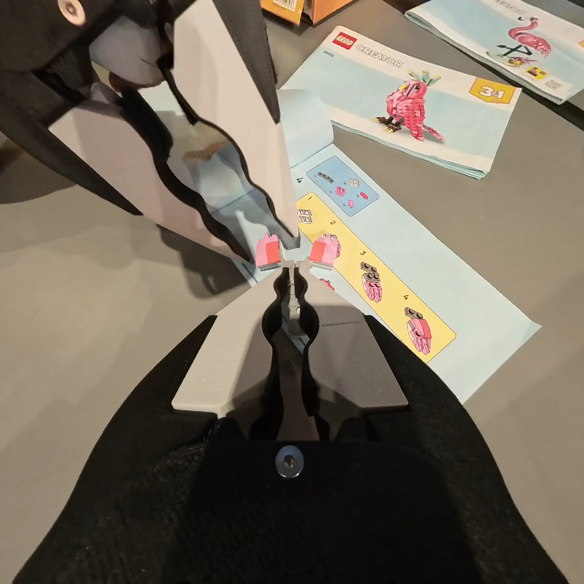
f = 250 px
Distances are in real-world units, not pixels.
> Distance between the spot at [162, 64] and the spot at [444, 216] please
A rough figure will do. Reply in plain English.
The spot at [162, 64] and the spot at [444, 216] are 19 centimeters apart.
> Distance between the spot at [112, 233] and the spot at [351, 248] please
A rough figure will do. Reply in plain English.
The spot at [112, 233] and the spot at [351, 248] are 18 centimeters apart.
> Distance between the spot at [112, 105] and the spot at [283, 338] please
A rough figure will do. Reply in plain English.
The spot at [112, 105] and the spot at [283, 338] are 13 centimeters apart.
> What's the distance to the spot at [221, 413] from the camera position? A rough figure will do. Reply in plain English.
The z-distance from the camera to the spot at [221, 413] is 6 centimeters.
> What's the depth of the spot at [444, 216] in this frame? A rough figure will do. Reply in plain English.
Relative to the camera, the spot at [444, 216] sits at a depth of 18 centimeters.
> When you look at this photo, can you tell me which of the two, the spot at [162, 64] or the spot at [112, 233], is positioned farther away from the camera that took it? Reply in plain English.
Comparing the spot at [162, 64] with the spot at [112, 233], the object at greater depth is the spot at [112, 233].
